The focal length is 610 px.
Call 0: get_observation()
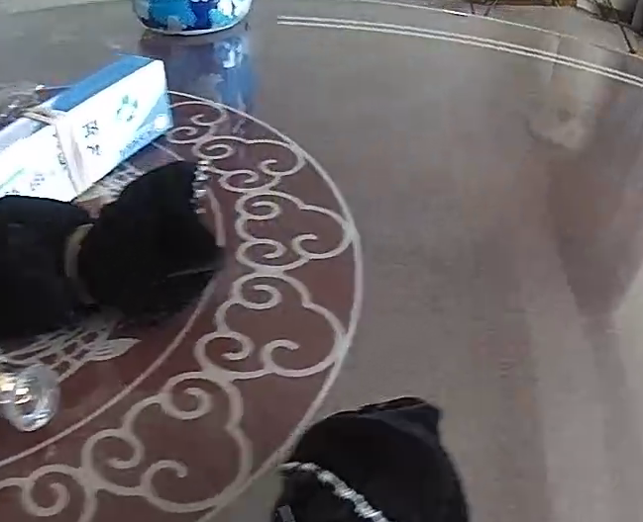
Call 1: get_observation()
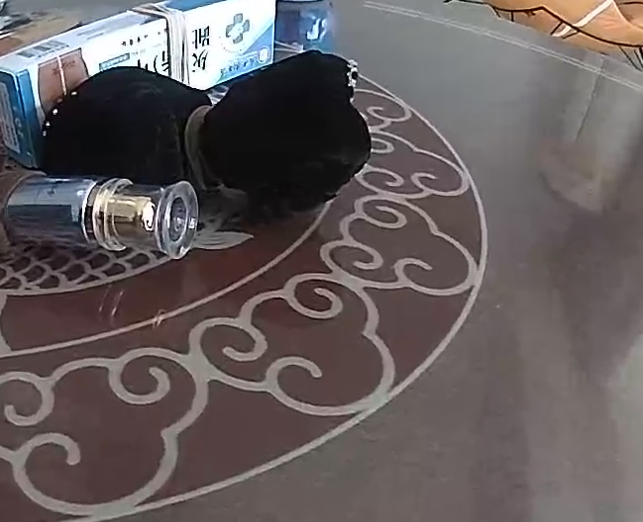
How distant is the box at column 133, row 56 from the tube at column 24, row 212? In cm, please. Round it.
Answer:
10
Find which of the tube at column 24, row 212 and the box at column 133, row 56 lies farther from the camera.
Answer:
box
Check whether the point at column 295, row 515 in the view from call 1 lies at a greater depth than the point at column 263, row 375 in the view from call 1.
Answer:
No
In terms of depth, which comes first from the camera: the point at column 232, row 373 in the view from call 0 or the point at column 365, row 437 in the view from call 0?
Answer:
point at column 365, row 437 in the view from call 0
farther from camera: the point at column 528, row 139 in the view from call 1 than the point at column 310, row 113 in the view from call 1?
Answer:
Yes
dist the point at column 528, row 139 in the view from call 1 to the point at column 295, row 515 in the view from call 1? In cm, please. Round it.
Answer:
24
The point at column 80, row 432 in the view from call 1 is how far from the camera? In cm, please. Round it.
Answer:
13
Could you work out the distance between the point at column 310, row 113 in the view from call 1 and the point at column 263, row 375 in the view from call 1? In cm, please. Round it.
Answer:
8
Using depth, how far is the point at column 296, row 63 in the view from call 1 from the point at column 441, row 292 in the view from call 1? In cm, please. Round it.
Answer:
8
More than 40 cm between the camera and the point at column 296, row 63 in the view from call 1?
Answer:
No
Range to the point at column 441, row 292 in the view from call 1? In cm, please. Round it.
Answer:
18
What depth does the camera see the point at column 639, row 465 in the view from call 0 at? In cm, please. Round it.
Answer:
19
